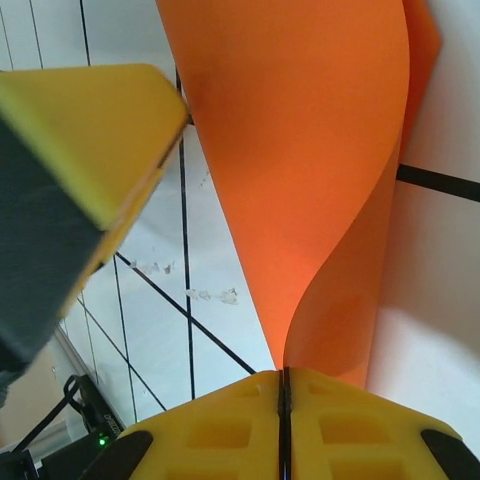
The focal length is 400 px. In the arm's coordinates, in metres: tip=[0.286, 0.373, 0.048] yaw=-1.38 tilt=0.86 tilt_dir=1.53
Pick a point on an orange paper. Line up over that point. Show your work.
Orange paper: at (295, 85)
Going straight down, the gripper lands at: (358, 347)
Error right in the picture ≈ -0.026 m
Error up in the picture ≈ 0.071 m
Picture right, in the arm's axes = (cos(yaw), sin(yaw)) = (cos(-1.38), sin(-1.38)) = (0.190, -0.982)
Picture up, in the arm's axes = (-sin(yaw), cos(yaw)) = (0.982, 0.190)
Move = error right · picture right + error up · picture up = -0.026 · (0.190, -0.982) + 0.071 · (0.982, 0.190) = (0.065, 0.039) m
New position = tip + move = (0.286, 0.373) + (0.065, 0.039) = (0.351, 0.412) m
Distance to move = √(0.065² + 0.039²) = 0.076 m
Already lined up (within 0.02 m)? 0.076 ≥ 0.02, so no
